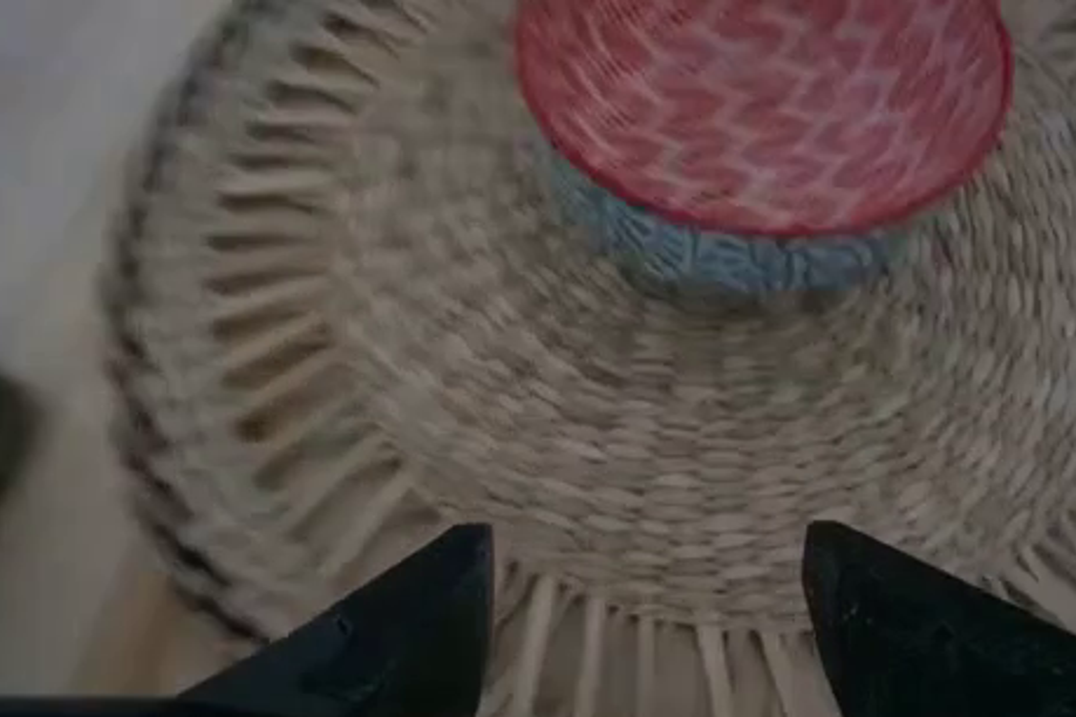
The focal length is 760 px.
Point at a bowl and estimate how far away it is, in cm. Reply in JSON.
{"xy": [763, 106], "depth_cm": 18.1}
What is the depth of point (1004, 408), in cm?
20.7
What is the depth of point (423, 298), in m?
0.223
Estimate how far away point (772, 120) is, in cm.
18.0
